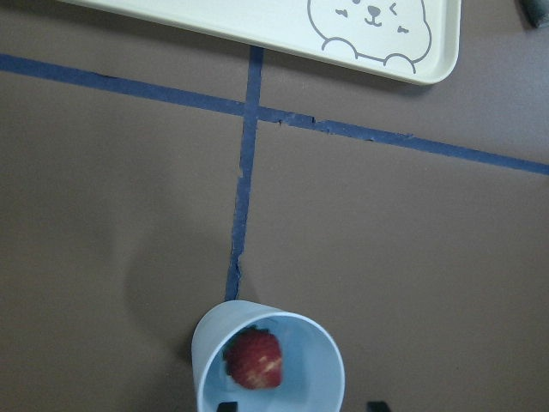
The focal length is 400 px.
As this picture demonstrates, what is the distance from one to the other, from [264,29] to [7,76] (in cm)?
16.4

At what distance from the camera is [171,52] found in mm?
261

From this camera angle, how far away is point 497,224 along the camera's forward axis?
1.167 feet

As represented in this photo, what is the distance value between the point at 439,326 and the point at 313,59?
0.780ft

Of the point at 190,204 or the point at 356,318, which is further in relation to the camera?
the point at 356,318

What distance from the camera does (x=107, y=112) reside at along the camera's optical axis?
0.813ft

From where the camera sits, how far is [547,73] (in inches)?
14.98

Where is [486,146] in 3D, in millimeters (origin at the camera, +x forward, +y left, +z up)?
(353, -187, 55)

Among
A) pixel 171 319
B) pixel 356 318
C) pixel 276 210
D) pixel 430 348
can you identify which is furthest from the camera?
pixel 430 348

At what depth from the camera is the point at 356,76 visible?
0.31 meters

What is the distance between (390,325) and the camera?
31.6cm

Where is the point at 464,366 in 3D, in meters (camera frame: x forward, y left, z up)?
(0.341, -0.162, -0.135)

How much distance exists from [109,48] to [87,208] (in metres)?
0.10

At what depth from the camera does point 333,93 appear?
30.1cm

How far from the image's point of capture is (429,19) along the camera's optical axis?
0.33 metres

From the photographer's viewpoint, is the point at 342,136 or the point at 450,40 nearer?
the point at 342,136

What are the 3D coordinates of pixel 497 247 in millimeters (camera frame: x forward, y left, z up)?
(355, -198, -35)

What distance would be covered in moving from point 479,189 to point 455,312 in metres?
0.11

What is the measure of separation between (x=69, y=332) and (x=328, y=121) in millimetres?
224

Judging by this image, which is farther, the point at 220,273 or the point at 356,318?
the point at 356,318

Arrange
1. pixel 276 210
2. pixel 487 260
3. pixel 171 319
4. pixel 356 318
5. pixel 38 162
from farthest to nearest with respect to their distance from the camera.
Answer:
pixel 487 260 > pixel 356 318 > pixel 276 210 > pixel 171 319 > pixel 38 162

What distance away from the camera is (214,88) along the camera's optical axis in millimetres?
271

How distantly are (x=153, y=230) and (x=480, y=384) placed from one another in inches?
12.03
